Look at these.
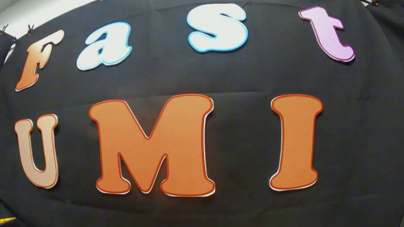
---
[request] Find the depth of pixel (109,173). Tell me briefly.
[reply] Pixel (109,173) sits about 52.3 cm away.
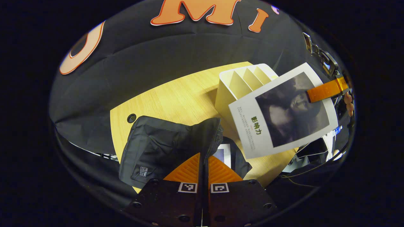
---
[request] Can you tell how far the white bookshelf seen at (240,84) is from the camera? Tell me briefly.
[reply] I'd say 37.8 cm.
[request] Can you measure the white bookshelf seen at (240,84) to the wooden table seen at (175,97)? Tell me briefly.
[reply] About 31.6 cm.
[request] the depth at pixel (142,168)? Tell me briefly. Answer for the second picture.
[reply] I'd estimate 24.6 cm.
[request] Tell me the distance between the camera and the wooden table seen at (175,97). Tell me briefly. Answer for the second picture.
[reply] Roughly 50.6 cm.
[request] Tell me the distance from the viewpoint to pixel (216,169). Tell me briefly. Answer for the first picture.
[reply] Estimated at 52.4 cm.
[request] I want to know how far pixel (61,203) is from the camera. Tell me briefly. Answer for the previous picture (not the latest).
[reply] Around 54.0 cm.
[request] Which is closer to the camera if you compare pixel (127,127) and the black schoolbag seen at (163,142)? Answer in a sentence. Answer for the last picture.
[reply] It looks like the black schoolbag seen at (163,142) is nearer.
